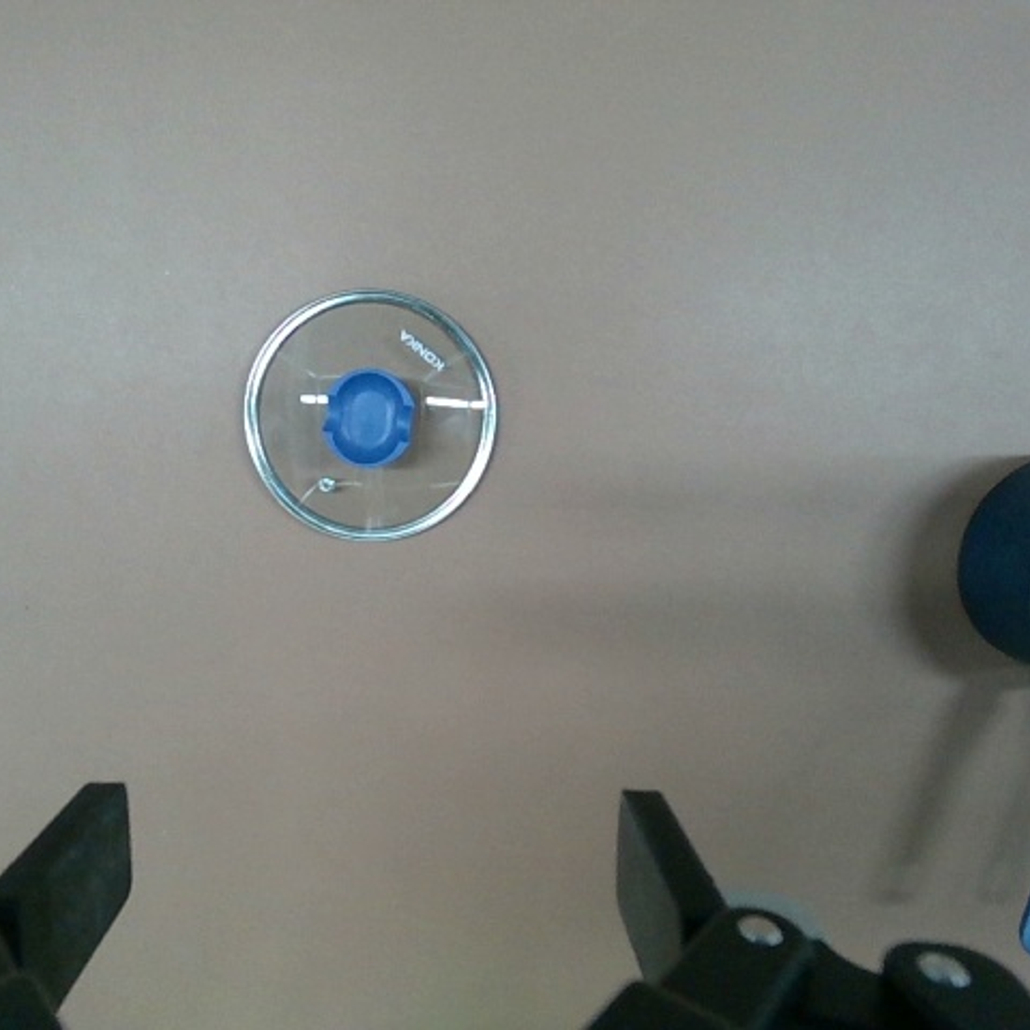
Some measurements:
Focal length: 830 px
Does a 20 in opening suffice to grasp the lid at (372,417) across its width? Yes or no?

Yes.

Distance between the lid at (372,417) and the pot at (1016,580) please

~16.9 in.

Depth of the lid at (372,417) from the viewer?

~20.5 in.

